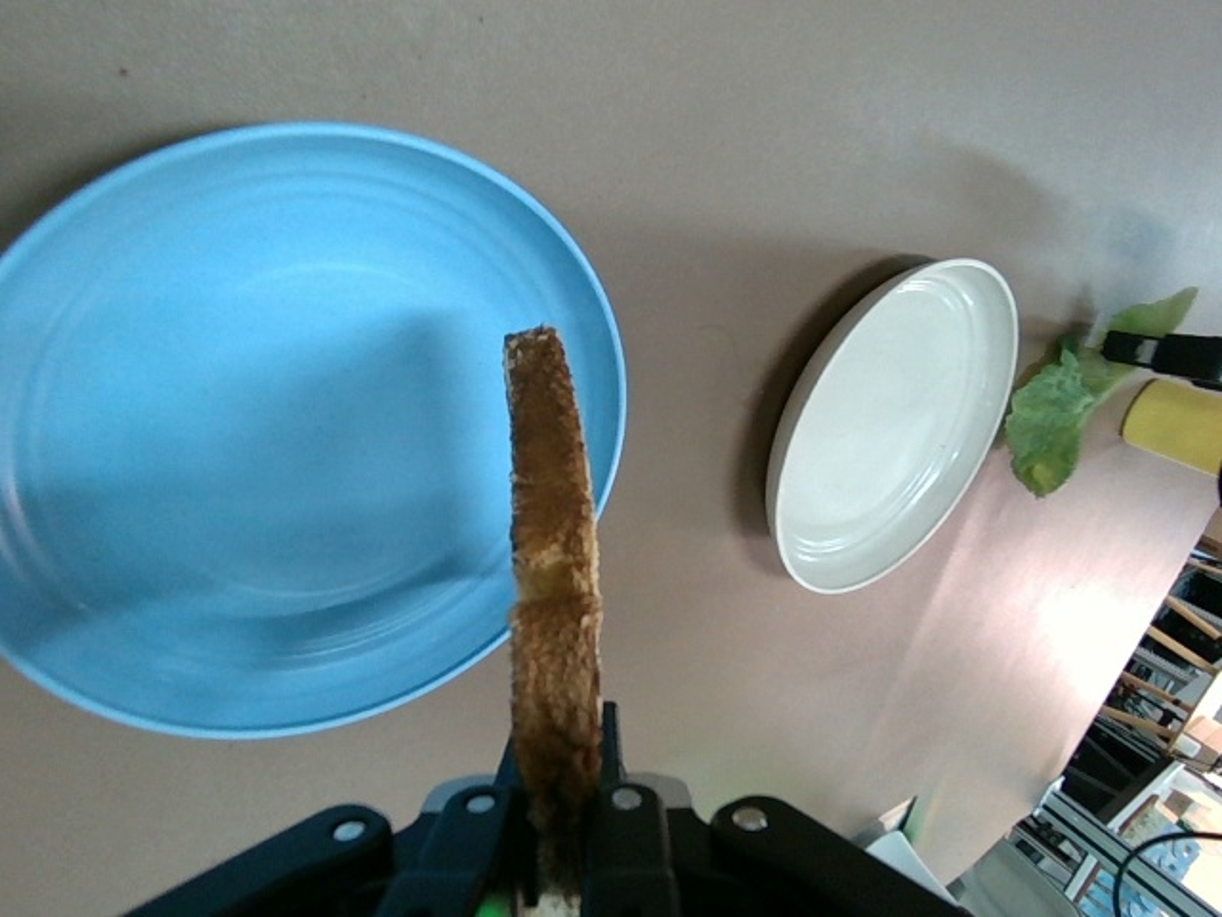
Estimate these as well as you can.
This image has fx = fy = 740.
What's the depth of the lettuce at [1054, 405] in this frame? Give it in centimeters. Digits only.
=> 52
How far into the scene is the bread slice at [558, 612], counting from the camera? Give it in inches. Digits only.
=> 5
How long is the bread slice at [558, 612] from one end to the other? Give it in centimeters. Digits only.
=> 11
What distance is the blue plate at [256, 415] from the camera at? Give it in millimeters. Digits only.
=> 220
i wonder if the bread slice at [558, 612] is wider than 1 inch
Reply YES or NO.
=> NO
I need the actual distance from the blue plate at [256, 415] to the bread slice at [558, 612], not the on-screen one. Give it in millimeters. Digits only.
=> 141
